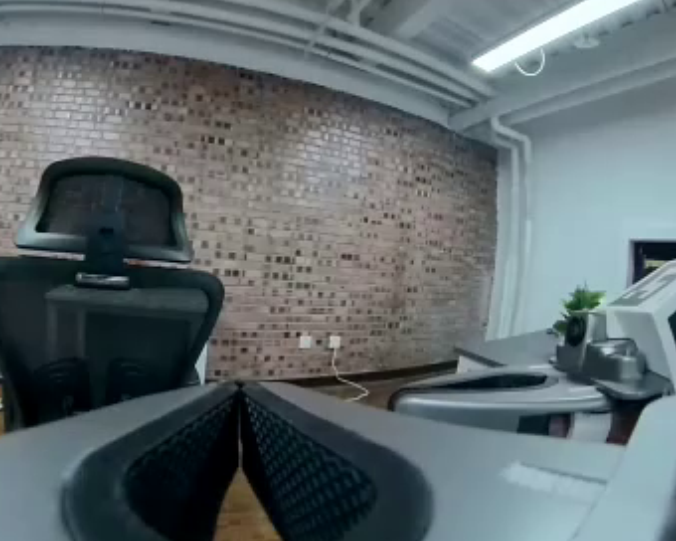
- the point at <293, 94> range from camera (metres): 2.09
- the point at <410, 201> range from camera (metres): 2.75
- the point at <169, 74> distance from lens (metres): 1.60
- lens-to-point at <484, 30> distance (metres): 2.14
- camera depth of the point at <511, 251> (metres): 3.03
- straight-line distance the point at <293, 94> to the point at <515, 168> (metres): 2.35
